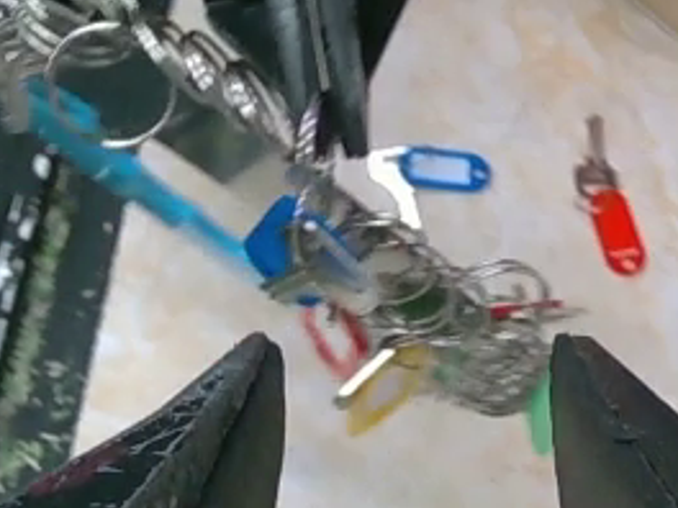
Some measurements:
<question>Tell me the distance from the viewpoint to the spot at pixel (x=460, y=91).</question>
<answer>Approximately 54.3 centimeters</answer>
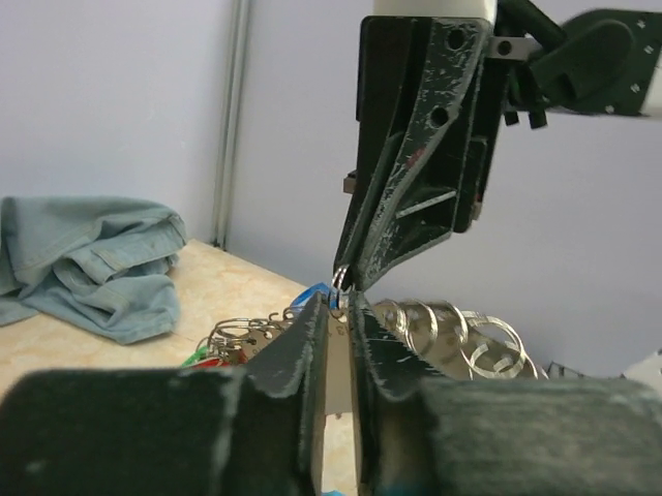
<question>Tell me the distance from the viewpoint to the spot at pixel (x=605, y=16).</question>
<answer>Approximately 23.5 centimeters</answer>
